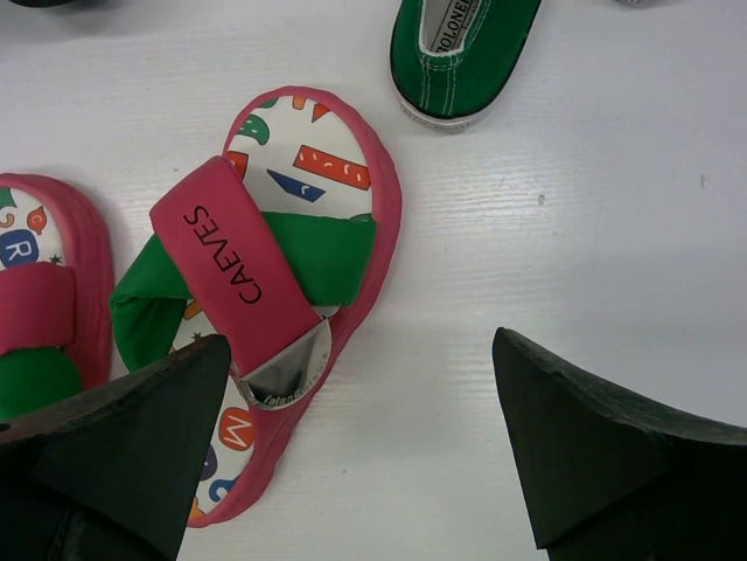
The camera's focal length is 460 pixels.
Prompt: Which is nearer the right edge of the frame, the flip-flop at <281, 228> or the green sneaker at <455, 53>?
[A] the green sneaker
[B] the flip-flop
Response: A

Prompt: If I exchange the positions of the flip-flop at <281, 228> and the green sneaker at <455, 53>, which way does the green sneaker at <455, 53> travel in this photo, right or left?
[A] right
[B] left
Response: B

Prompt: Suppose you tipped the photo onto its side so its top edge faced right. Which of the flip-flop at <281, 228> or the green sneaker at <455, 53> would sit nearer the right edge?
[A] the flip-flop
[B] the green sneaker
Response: B

